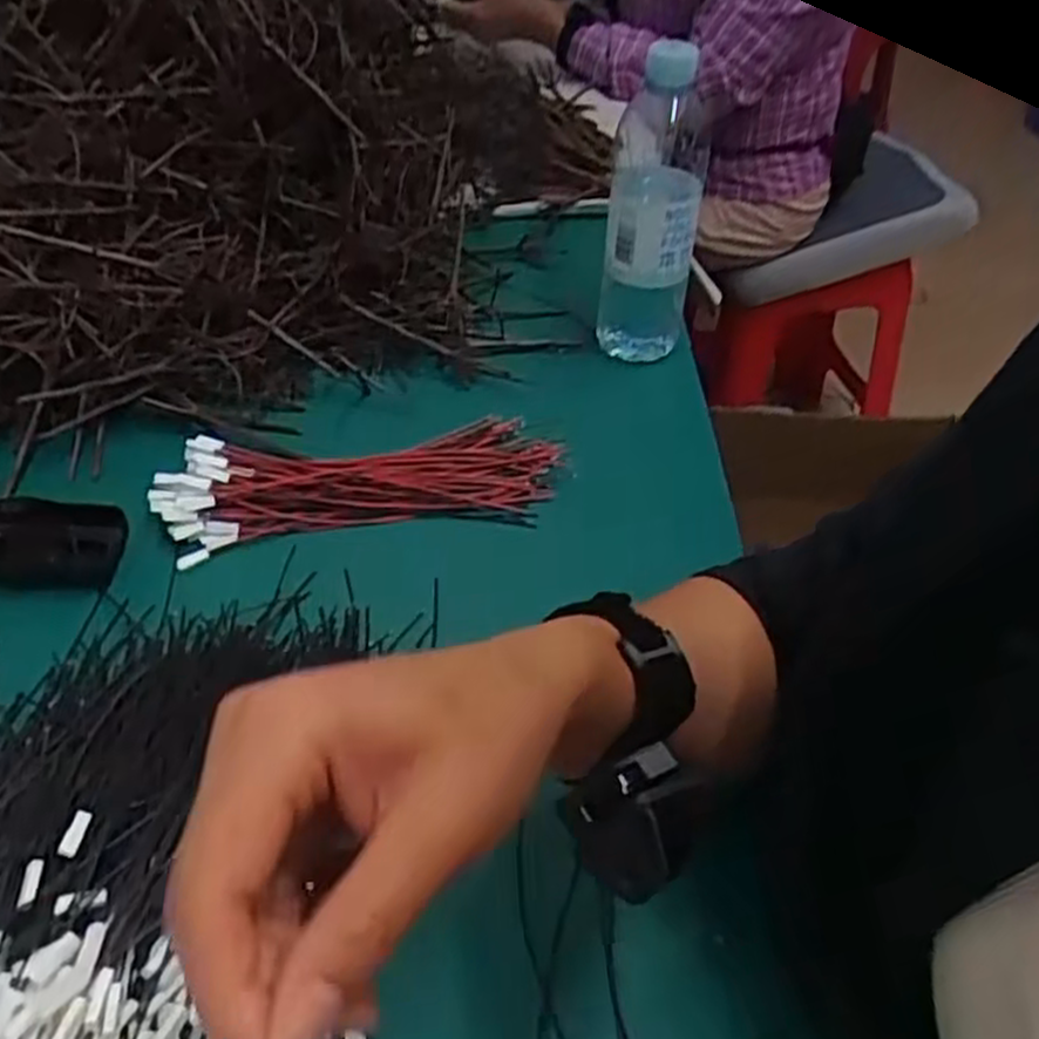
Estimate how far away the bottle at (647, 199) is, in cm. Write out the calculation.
Opposite edges: (671, 39), (639, 363)
Physical size ~ 23.8 cm
Apparent size = sqrt((671 - 639)**2 + (363 - 39)**2) = 326 px
Focal length ~ 940 px
Depth = focal length * physical size / apparent size = 940 * 23.8 / 326 = 68.6 cm
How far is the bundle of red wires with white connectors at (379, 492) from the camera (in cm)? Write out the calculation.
Opposite edges: (150, 510), (558, 444)
Physical size ~ 27.2 cm
Apparent size = sqrt((558 - 150)**2 + (510 - 444)**2) = 413 px
Depth = focal length * physical size / apparent size = 940 * 27.2 / 413 = 61.9 cm
